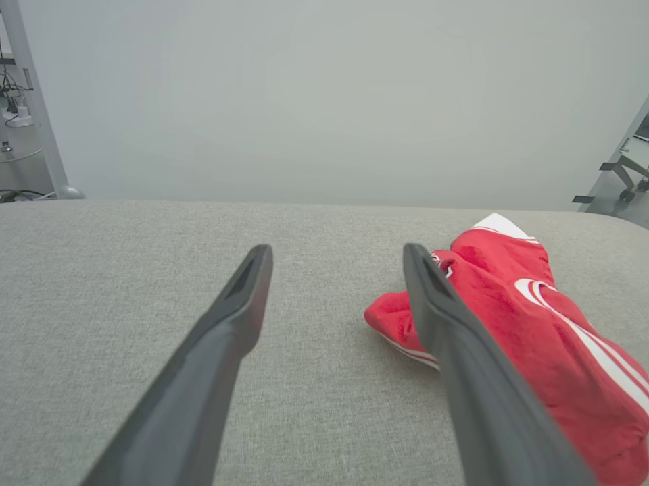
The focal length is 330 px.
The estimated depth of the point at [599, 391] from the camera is 7.3 inches.
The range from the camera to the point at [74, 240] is 12.6 inches.
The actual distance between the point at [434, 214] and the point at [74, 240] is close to 17.2 inches.
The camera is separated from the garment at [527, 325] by 8.0 inches.
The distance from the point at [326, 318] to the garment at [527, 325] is 5.7 inches.
